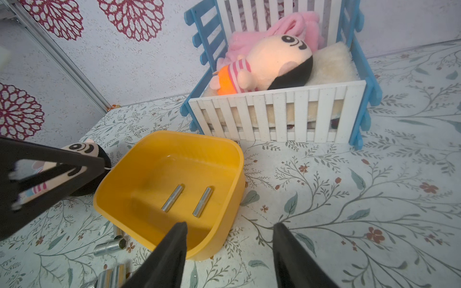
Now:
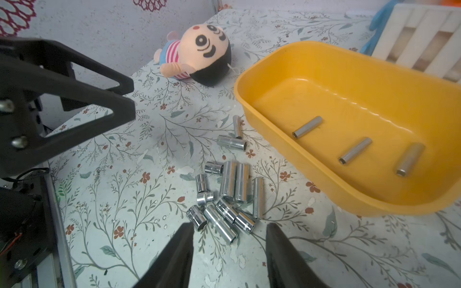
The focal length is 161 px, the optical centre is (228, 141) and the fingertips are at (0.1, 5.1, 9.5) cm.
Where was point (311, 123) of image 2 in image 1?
[174, 193]
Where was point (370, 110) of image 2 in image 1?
[211, 163]
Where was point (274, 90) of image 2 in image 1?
[148, 174]
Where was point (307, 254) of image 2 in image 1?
out of view
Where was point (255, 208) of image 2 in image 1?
out of view
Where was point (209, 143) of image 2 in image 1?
[90, 258]
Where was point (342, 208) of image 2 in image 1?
[199, 259]
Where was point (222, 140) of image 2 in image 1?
[98, 250]
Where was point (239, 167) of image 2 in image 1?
[114, 272]
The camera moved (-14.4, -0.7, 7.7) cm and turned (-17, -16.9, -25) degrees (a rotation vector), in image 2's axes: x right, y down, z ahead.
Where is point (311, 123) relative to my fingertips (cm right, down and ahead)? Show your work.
Match in image 1: (174, 193)
Lens distortion: small
Corrected for the turn = (174, 193) rotated by (17, 16.9, 25) degrees = (218, 128)
Shift in x = 218 − 311 = -93 px
Pixels from centre = 218 − 228 = -10 px
Depth = (focal length × move right − pixels from centre × move ahead) / shift = (161 × (-14.4) − (-10) × 7.7) / (-93) = (-2318.4 − (-77)) / (-93) = -2241.4 / (-93) = 24.1 cm
Right of the camera ≈ 12.4 cm
Down from the camera ≈ -2.4 cm
Offset = (right, down, depth) − fingertips = (12.4, -2.4, 24.1) − (0.1, 5.1, 9.5) = (12.3, -7.5, 14.6) cm
Between the fingers? no
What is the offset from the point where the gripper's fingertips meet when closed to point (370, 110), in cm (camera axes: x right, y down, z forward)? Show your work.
Match in image 1: (211, 163)
Lens distortion: small
Corrected for the turn = (211, 163) rotated by (17, 16.9, 25) degrees = (260, 117)
Shift in x = 260 − 370 = -110 px
Pixels from centre = 260 − 228 = 32 px
Depth = (focal length × move right − pixels from centre × move ahead) / shift = (161 × (-14.4) − 32 × 7.7) / (-110) = (-2318.4 − 246.4) / (-110) = -2564.8 / (-110) = 23.3 cm
Right of the camera ≈ 20.6 cm
Down from the camera ≈ -4.1 cm
Offset = (right, down, depth) − fingertips = (20.6, -4.1, 23.3) − (0.1, 5.1, 9.5) = (20.5, -9.2, 13.8) cm
Between the fingers? no
